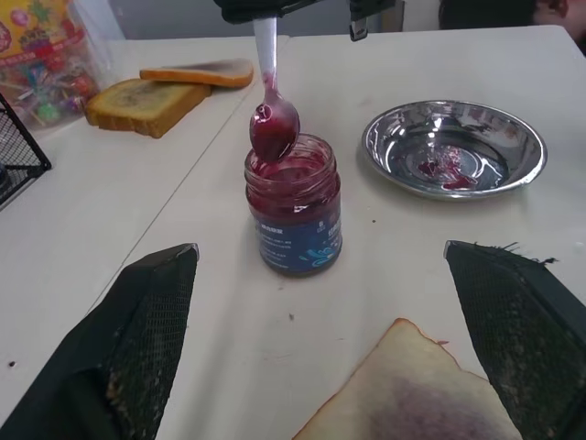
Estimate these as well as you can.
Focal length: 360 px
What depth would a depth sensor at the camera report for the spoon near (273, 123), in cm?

18.9 cm

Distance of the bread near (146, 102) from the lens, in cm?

42.5 cm

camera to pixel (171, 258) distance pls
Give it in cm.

8.2 cm

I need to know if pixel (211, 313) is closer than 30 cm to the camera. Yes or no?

Yes

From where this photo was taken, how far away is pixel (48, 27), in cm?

39.7 cm

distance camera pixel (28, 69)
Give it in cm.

40.5 cm

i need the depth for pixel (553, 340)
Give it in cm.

6.2 cm

